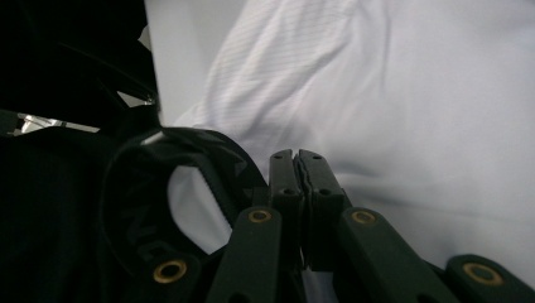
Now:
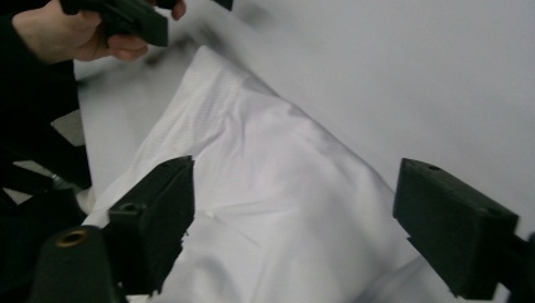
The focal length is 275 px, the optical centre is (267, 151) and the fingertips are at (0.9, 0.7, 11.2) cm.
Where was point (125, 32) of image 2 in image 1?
out of view
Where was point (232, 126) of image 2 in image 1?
[367, 32]
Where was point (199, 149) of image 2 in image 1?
[305, 77]
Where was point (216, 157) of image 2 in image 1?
[333, 90]
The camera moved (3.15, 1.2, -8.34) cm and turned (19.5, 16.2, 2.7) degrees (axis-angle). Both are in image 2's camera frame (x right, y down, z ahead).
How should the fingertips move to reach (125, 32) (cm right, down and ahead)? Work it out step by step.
In image 1: out of view, so can't triangulate
Estimated depth ~ 26.3 cm
Right of the camera ~ -13.7 cm
Down from the camera ~ -11.5 cm
From the fingertips = (right, down, depth) - fingertips = (-13.7, -11.5, 26.3) - (0.9, 0.7, 11.2) = (-14.6, -12.2, 15.1) cm
Between the fingers? no
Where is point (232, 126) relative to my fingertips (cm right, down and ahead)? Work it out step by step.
In image 1: (367, 32)
Lens distortion: small
With the camera's turn undone = (367, 32) rotated by (-19.5, -16.2, -2.7) degrees = (277, 134)
Parallax in x = 277 - 232 = 45 px
Pixels from centre = 277 - 267 = 10 px
Depth = (focal length * move right - pixels from centre * move ahead) / parallax = (275 * 3.15 - 10 * (-8.34)) / 45 = (866.25 - (-83.4)) / 45 = 949.65 / 45 = 21.1 cm
Right of the camera = (x - centre x) * depth / focal length = (232 - 267) * 21.1 / 275 = -2.7 cm
Down from the camera = (y - centre y) * depth / focal length = (126 - 151) * 21.1 / 275 = -1.9 cm
From the fingertips = (right, down, depth) - fingertips = (-2.7, -1.9, 21.1) - (0.9, 0.7, 11.2) = (-3.6, -2.6, 9.9) cm
Between the fingers? no
